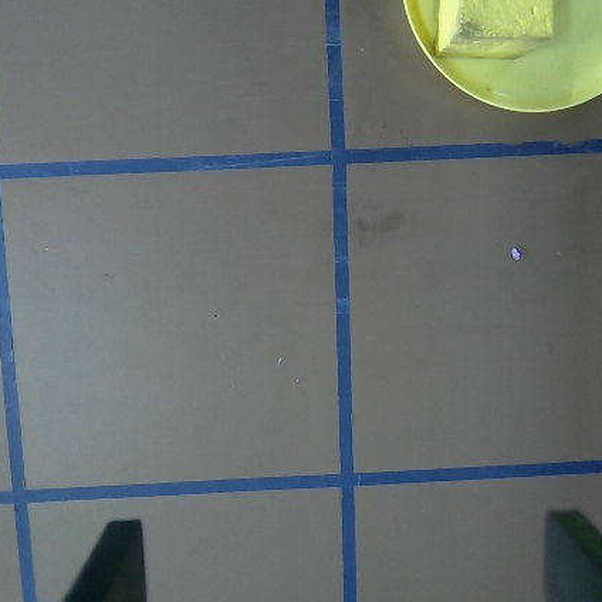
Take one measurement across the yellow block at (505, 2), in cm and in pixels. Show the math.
True size ≈ 7.1 cm
Edge pixels: (438, 2), (553, 2)
Size in pixels = 553 - 438 = 115 px
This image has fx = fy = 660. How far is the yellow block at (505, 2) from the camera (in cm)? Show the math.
Distance = focal length · true size / size in pixels = 660 · 7.1 / 115 = 40.7 cm
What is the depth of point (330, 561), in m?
0.502
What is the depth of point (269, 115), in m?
0.460
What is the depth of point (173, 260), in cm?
47.1
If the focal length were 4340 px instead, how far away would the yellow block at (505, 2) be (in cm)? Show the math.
Distance = focal length · true size / size in pixels = 4340 · 7.1 / 115 = 267.9 cm
